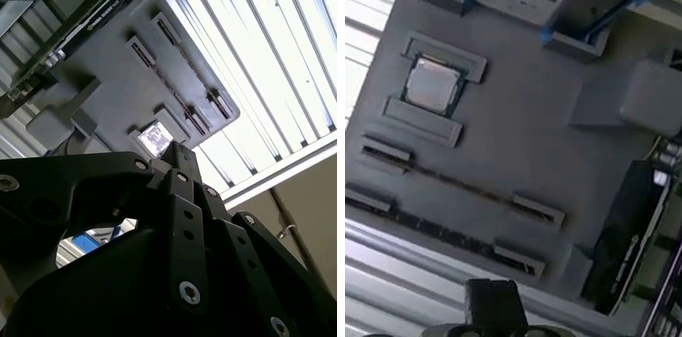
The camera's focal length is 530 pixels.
Prompt: Let me know the depth of the small processor chip near (430, 84). Roughly is fine.
Response: 36 cm

Prompt: Quick one: depth of the surface at (361, 328)? Roughly is fine.
Response: 38 cm

Prompt: distance from camera to the surface at (522, 173)? Roughly is fine.
Response: 37 cm

